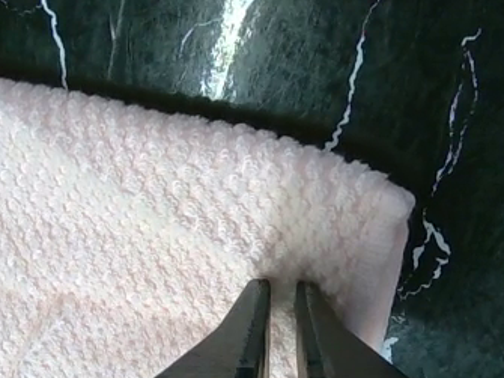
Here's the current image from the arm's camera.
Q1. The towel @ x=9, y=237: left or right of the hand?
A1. The towel @ x=9, y=237? left.

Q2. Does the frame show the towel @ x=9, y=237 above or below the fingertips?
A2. The towel @ x=9, y=237 appears above the fingertips in the frame.

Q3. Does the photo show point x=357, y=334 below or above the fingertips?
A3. In the photo, point x=357, y=334 is below the fingertips.

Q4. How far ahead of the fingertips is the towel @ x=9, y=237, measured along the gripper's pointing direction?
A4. 0.022 m in the pointing direction.

